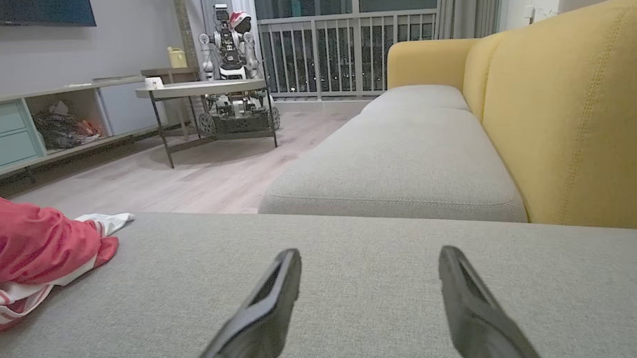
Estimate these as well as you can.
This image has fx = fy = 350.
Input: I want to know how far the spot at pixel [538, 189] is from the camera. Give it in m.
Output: 0.61 m.
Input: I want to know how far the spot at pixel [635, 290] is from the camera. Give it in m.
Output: 0.28 m.
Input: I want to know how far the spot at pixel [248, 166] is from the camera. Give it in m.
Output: 2.23 m.
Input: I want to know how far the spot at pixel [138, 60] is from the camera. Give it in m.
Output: 3.27 m.
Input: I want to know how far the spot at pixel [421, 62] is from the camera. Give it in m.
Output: 2.76 m.
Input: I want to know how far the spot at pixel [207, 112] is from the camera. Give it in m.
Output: 3.15 m.
